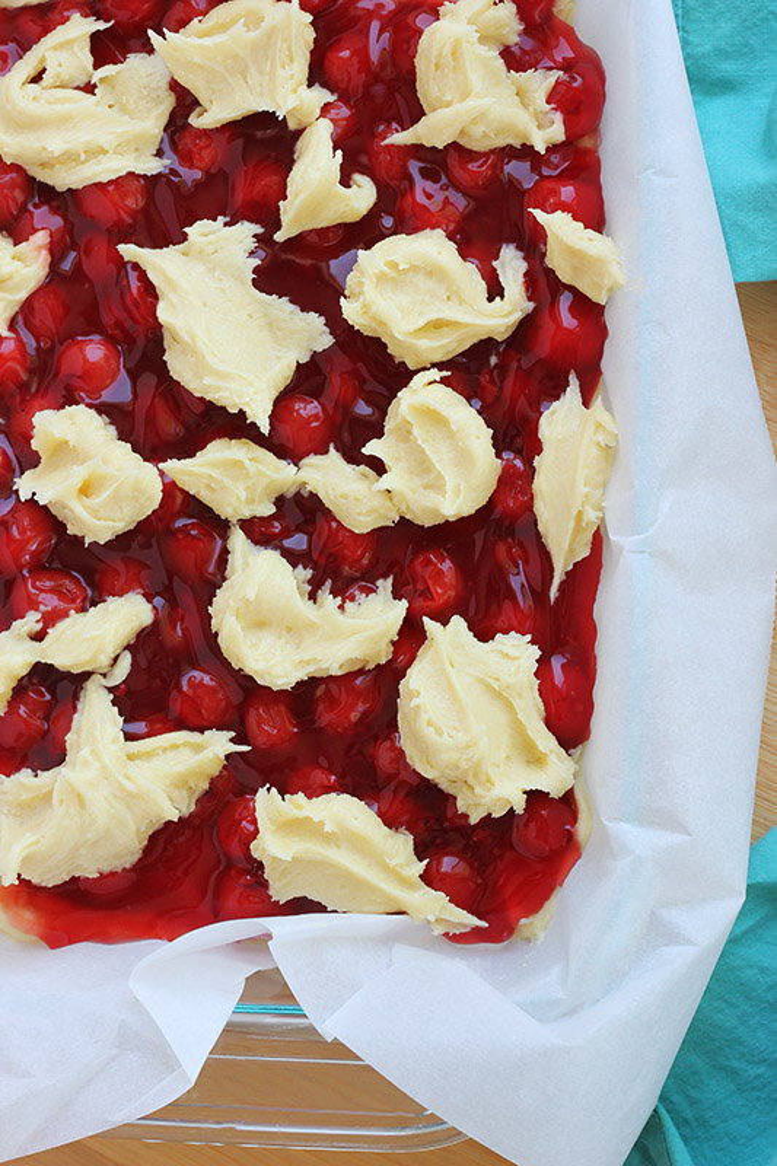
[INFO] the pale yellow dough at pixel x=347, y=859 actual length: 0.075 m
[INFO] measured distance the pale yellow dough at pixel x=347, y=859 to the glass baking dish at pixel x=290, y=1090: 0.108 m
